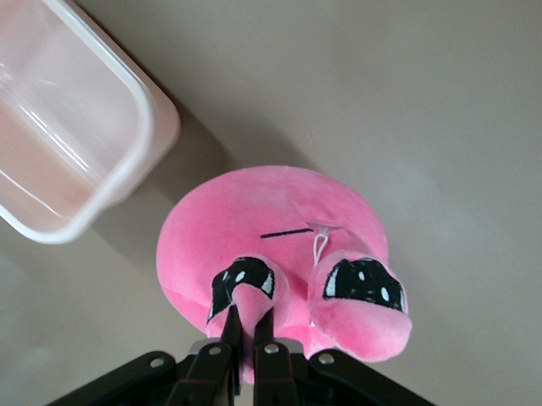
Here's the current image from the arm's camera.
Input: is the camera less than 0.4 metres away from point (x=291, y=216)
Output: Yes
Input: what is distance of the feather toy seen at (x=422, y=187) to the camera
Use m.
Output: No feather toy in this image
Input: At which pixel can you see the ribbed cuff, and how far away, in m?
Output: Ribbed cuff not found
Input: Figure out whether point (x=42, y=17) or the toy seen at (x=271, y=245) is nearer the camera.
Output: The toy seen at (x=271, y=245)
